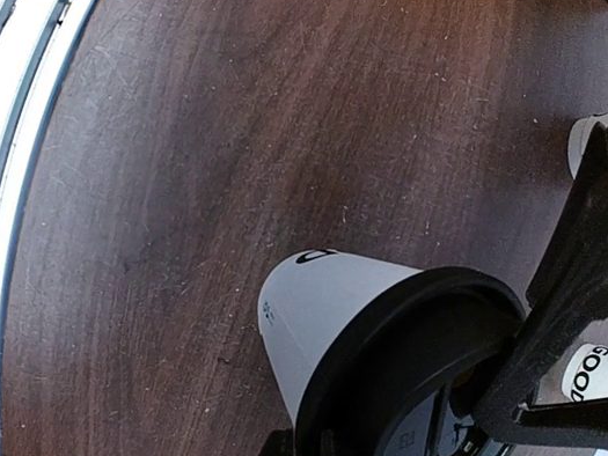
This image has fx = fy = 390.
Question: Which is the closer of the two, pixel x=513, y=417 or pixel x=38, y=133?
Answer: pixel x=513, y=417

Question: Is the gap between the camera and pixel x=393, y=232 smaller than 10 centimeters?
Answer: no

Question: In three-dimensional space, how far apart are pixel x=207, y=294 and pixel x=393, y=232 (centimeters)?
Answer: approx. 10.8 centimeters

Question: Say the depth of pixel x=222, y=157. (in centimeters)
Answer: approx. 18.4 centimeters

Question: how far apart pixel x=125, y=342 and pixel x=38, y=133
(in centimeters)
Answer: approx. 11.1 centimeters

Question: ok so pixel x=207, y=294 and pixel x=67, y=229, which one is further away from the camera in this shot
Answer: pixel x=207, y=294

Question: Find the depth of pixel x=125, y=342. (in centimeters)
Answer: approx. 17.9 centimeters

Question: Straight-line distance, pixel x=513, y=417 to pixel x=222, y=157 (centimeters)?
Answer: approx. 16.0 centimeters

